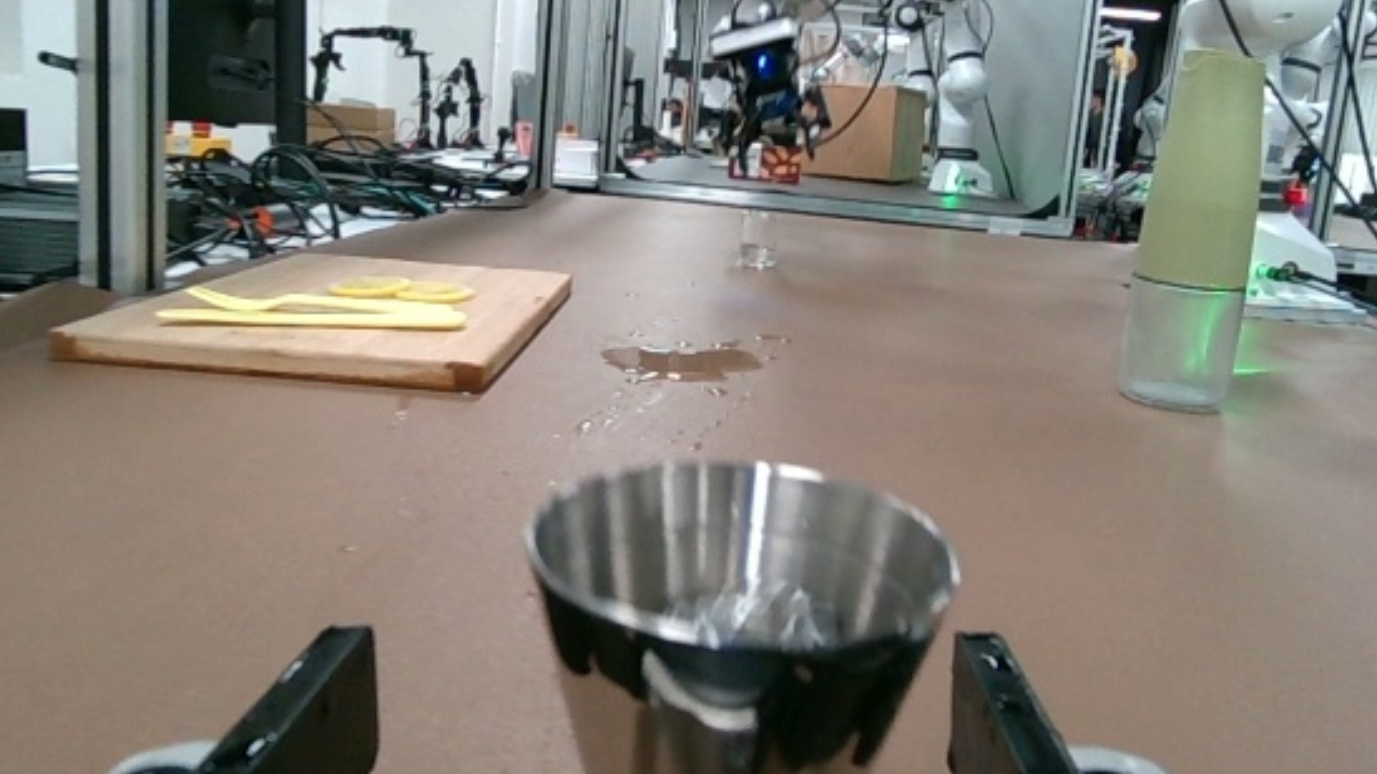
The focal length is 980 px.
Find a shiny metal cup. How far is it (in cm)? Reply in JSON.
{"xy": [747, 609], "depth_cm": 15.9}
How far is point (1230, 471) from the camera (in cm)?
52.2
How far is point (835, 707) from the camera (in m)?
0.123
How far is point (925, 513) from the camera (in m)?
0.427
